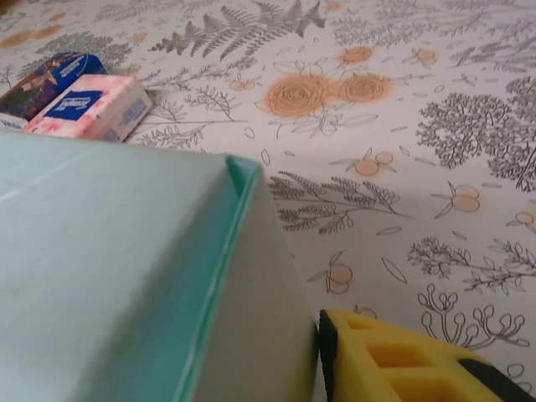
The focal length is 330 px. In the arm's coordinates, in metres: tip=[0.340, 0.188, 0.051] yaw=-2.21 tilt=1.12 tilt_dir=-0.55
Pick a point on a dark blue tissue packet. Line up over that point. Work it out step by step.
Dark blue tissue packet: at (45, 79)
Spot straight below the gripper: (293, 357)
Error right in the image ≈ -0.162 m
Error up in the image ≈ 0.186 m
Image right, in the arm's axes = (cos(yaw), sin(yaw)) = (cos(-2.21), sin(-2.21)) = (-0.597, -0.803)
Image up, in the arm's axes = (-sin(yaw), cos(yaw)) = (0.803, -0.597)
Move = error right × image right + error up × image up = -0.162 × (-0.597, -0.803) + 0.186 × (0.803, -0.597) = (0.246, 0.019) m
New position = tip + move = (0.340, 0.188) + (0.246, 0.019) = (0.586, 0.207) m
Length of the move = √(0.246² + 0.019²) = 0.247 m
Lined up before the move (within 0.02 m)? 0.247 ≥ 0.02, so no
